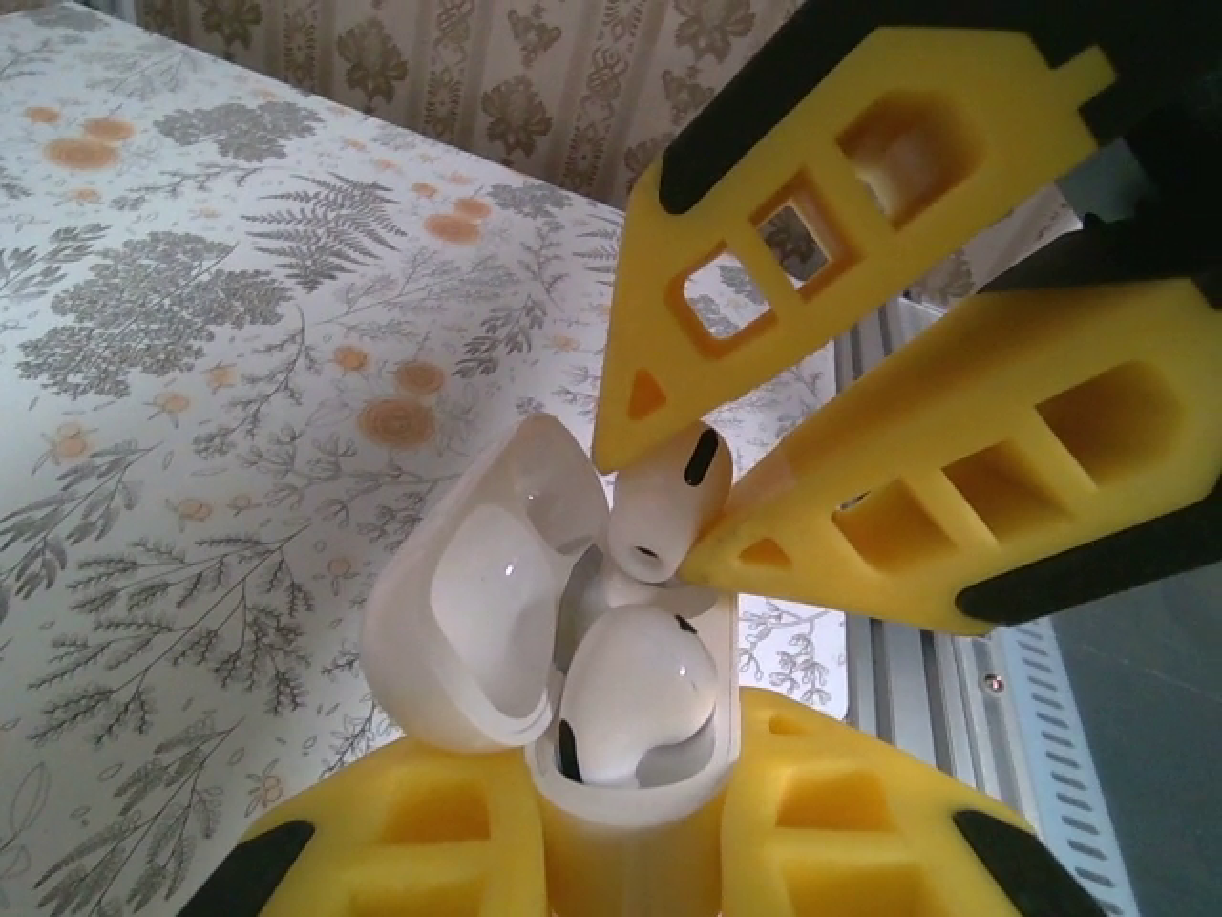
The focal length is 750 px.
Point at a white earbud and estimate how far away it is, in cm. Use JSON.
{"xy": [642, 673], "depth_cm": 7.0}
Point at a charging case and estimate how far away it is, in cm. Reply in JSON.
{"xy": [461, 654], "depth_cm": 6.8}
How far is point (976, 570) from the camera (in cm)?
7.9
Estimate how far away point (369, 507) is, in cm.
34.8
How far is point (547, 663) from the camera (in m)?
0.079
